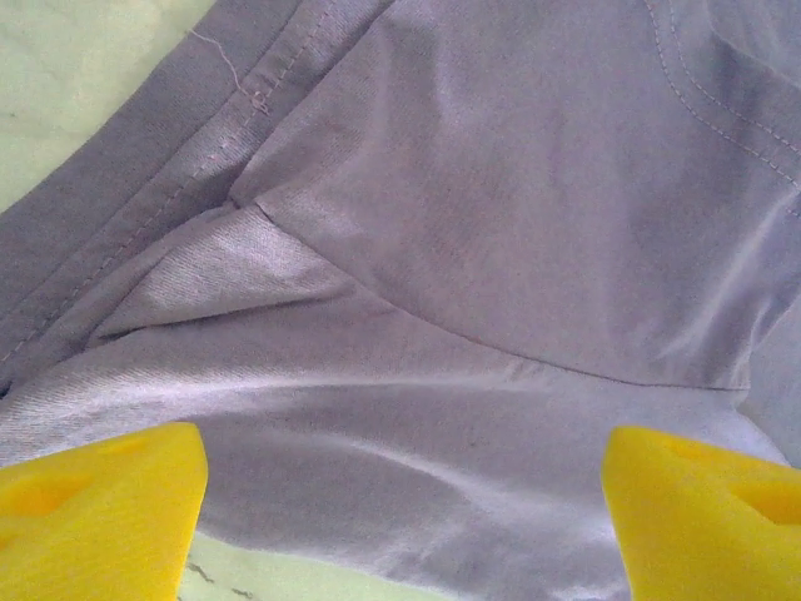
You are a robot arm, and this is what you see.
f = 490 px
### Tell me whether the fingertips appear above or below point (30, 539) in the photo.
Above

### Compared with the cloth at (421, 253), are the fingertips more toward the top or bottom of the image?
Bottom

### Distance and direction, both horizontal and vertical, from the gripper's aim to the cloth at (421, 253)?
0.004 m right, 0.017 m up

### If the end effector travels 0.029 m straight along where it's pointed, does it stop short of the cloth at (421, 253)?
Yep

